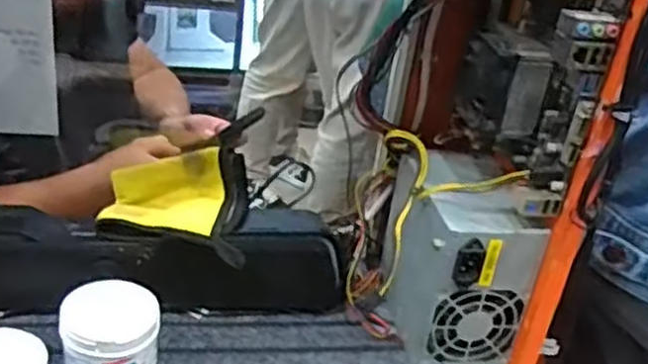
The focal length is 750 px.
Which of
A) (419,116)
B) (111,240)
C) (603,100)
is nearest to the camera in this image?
(603,100)

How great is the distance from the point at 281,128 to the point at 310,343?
195.0 cm

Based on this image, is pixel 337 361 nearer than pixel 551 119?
No

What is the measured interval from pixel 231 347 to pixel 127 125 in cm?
38.3

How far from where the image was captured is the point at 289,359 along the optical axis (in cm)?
64.6

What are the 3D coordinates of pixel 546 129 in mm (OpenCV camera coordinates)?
(173, -41, 590)

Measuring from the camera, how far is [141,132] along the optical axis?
3.095ft

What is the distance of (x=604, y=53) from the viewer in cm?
51.9

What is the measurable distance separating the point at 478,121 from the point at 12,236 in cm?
40.4

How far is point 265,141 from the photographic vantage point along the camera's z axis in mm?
2466

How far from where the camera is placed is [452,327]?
2.064ft

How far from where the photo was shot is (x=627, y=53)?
51.6cm

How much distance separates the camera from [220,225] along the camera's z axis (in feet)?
2.135

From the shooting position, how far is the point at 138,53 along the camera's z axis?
1163 mm

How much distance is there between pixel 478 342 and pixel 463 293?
0.199 ft

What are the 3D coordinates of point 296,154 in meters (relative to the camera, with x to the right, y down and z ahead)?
(-0.099, -0.095, 2.656)

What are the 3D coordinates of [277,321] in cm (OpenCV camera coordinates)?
(-4.3, 13.1, 69.1)

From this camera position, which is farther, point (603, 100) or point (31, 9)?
point (31, 9)

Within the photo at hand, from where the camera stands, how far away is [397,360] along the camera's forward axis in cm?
65.9

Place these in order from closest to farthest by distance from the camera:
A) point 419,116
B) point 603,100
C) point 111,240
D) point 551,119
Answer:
point 603,100, point 551,119, point 111,240, point 419,116

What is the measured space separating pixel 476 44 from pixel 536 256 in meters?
0.178

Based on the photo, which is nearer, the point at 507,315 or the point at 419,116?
the point at 507,315

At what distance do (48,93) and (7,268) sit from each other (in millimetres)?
159
